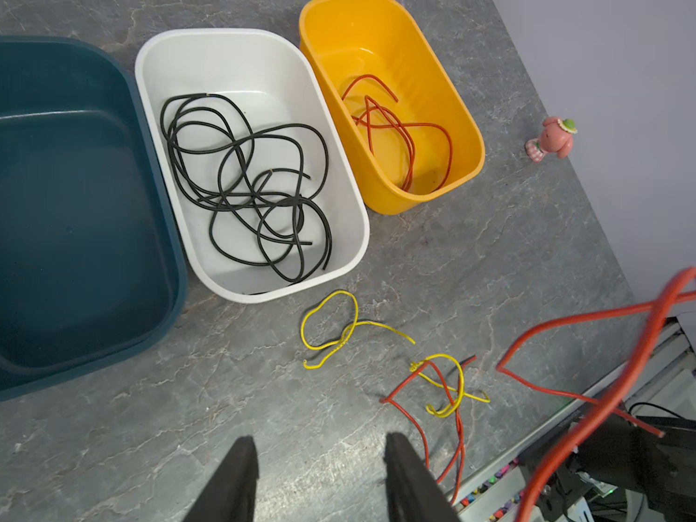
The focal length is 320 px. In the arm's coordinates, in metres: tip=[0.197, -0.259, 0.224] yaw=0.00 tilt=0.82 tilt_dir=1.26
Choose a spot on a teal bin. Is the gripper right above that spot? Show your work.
Teal bin: pixel (21, 238)
Where the gripper would land: (237, 408)
Gap right in the picture ~ -0.186 m
Gap up in the picture ~ 0.128 m
Picture right, in the arm's axes = (cos(yaw), sin(yaw)) = (cos(0.00), sin(0.00)) = (1.000, 0.000)
Picture up, in the arm's axes = (-sin(yaw), cos(yaw)) = (0.000, 1.000)
Move = gap right * picture right + gap up * picture up = -0.186 * (1.000, 0.000) + 0.128 * (0.000, 1.000) = (-0.186, 0.128) m
New position = tip + move = (0.197, -0.259) + (-0.186, 0.128) = (0.011, -0.131) m
Distance to move = sqrt((-0.186)**2 + 0.128**2) = 0.226 m
Lined up (within 0.02 m)? 0.226 >= 0.02, so no
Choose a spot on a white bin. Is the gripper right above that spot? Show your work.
White bin: pixel (245, 65)
Where the gripper would land: (237, 408)
Gap right in the picture ~ -0.020 m, ignoring height (the point only appears right of the landing spot because of the viewpoint)
Gap up in the picture ~ 0.321 m
Picture right, in the arm's axes = (cos(yaw), sin(yaw)) = (cos(0.00), sin(0.00)) = (1.000, 0.000)
Picture up, in the arm's axes = (-sin(yaw), cos(yaw)) = (0.000, 1.000)
Move = gap right * picture right + gap up * picture up = -0.020 * (1.000, 0.000) + 0.321 * (0.000, 1.000) = (-0.020, 0.321) m
New position = tip + move = (0.197, -0.259) + (-0.020, 0.321) = (0.177, 0.062) m
Distance to move = sqrt((-0.020)**2 + 0.321**2) = 0.322 m
Lined up (within 0.02 m)? 0.322 >= 0.02, so no
